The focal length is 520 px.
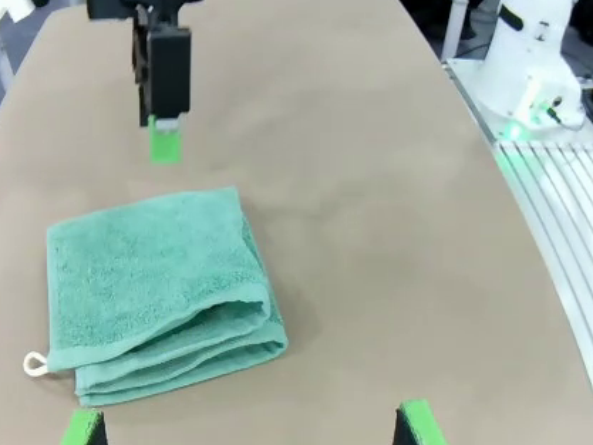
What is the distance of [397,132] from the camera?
0.573m

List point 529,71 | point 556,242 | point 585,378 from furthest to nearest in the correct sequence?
point 529,71 > point 556,242 > point 585,378

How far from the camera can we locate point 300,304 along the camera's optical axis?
41.7cm

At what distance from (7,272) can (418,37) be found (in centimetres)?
63.5

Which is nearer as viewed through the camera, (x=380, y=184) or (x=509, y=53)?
(x=380, y=184)

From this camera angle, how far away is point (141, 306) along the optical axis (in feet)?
1.253

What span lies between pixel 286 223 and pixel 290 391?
0.540 feet

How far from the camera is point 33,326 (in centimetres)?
38.9

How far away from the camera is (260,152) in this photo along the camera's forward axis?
53.9 cm

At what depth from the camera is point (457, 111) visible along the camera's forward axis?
0.608m

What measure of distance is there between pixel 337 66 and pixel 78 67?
0.356m

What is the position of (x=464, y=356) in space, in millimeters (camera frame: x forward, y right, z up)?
(391, 136, -104)

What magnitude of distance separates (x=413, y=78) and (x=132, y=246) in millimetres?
427

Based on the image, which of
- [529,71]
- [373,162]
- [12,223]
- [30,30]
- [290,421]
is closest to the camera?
[290,421]

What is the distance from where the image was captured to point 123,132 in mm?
558

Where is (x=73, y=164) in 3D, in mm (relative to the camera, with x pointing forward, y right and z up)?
(524, -241, 68)

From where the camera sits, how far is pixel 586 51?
2.830 metres

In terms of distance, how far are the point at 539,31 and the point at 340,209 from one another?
1.606 feet

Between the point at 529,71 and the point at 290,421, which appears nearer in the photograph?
the point at 290,421

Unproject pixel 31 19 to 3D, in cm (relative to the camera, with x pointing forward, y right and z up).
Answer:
(279.4, -162.4, 133.3)

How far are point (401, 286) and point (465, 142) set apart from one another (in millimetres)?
225

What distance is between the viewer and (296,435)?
1.127ft
